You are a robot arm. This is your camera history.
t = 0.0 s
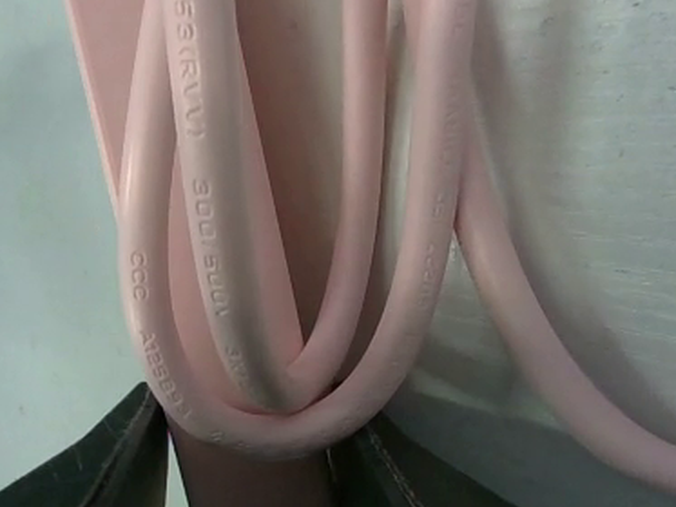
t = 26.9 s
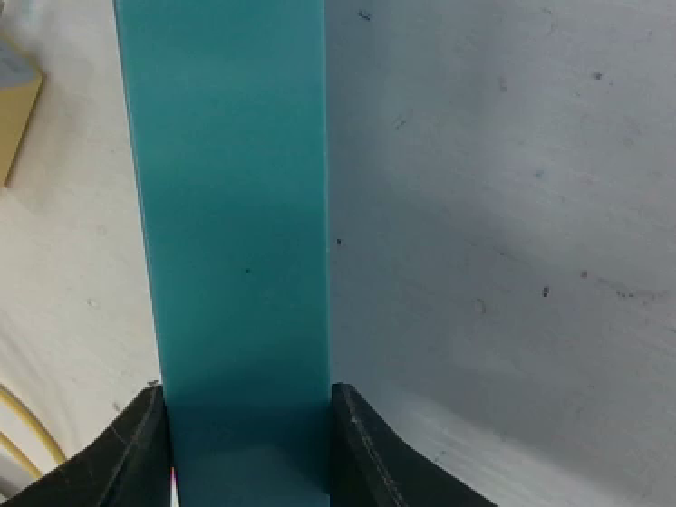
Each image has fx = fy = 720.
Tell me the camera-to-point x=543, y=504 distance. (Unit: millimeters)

164 millimeters

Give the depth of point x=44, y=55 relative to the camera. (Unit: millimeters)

183 millimeters

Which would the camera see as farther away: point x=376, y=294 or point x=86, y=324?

point x=86, y=324

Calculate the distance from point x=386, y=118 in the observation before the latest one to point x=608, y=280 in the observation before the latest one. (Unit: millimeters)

46 millimeters

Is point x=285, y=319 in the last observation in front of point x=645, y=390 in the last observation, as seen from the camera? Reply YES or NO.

YES

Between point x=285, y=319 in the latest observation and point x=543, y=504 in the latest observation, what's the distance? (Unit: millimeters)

84 millimeters

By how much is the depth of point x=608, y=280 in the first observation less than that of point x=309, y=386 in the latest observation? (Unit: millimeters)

20 millimeters

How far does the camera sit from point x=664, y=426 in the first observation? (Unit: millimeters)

105 millimeters

